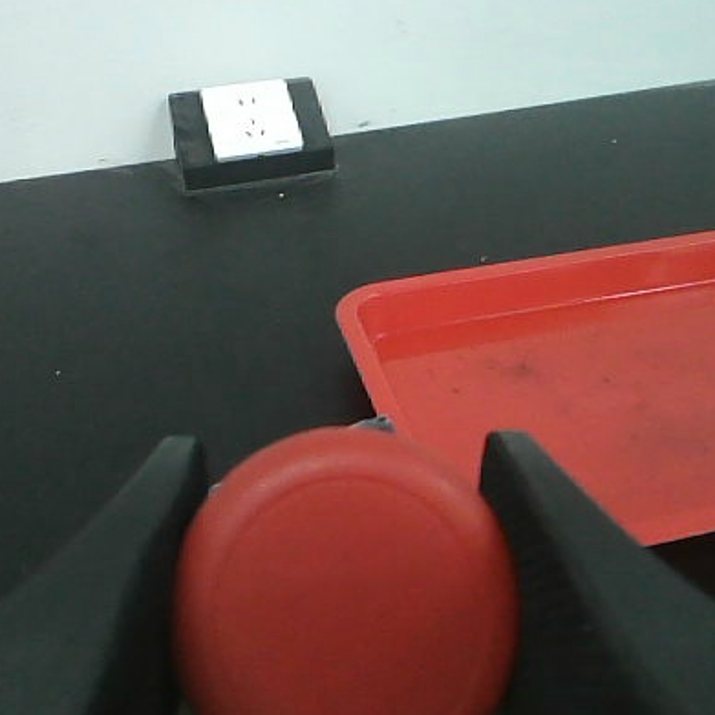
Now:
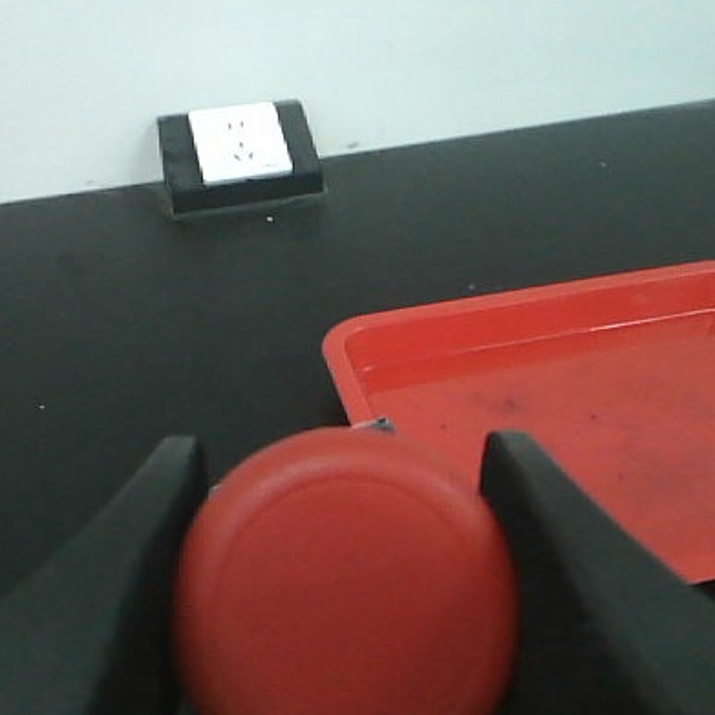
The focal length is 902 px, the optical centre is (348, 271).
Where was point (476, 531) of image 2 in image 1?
on the gripper
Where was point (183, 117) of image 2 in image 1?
[195, 95]
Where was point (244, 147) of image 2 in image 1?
[255, 124]
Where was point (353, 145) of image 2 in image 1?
[364, 123]
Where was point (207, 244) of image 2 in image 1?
[219, 218]
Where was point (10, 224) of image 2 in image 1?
[23, 200]
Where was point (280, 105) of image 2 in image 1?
[291, 83]
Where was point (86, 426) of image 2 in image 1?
[102, 392]
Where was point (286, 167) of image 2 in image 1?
[297, 143]
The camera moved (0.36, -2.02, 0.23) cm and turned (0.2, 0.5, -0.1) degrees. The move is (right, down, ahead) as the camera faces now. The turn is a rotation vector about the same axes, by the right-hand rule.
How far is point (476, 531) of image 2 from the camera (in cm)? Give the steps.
Match in image 1: it moves with the camera, so can't triangulate
Estimated depth ≈ 9.7 cm
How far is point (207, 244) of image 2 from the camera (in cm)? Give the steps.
Match in image 1: (219, 218)
Lens distortion: small
With the camera's turn undone = (219, 218) rotated by (-0.2, -0.5, 0.1) degrees = (211, 221)
Shift in y = 221 - 244 = -23 px
Pixels from centre = 221 - 271 = -50 px
Depth = (focal length * move down - pixels from centre * move ahead) / shift = (902 * (-2.02) - (-50) * 0.23) / (-23) = (-1822.04 - (-11.5)) / (-23) = -1810.54 / (-23) = 78.7 cm
